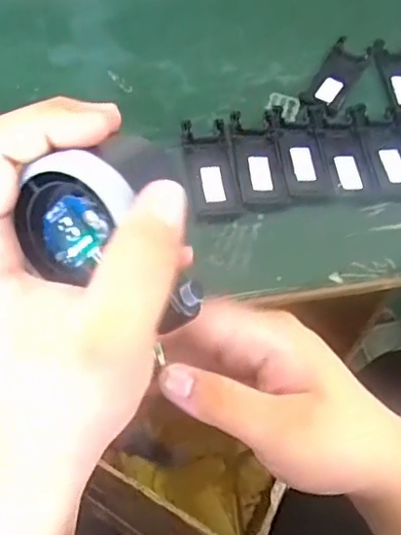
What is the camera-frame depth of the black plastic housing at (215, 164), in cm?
49.6
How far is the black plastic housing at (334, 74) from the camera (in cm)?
55.7
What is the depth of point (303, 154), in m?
0.506
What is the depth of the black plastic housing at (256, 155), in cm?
50.3
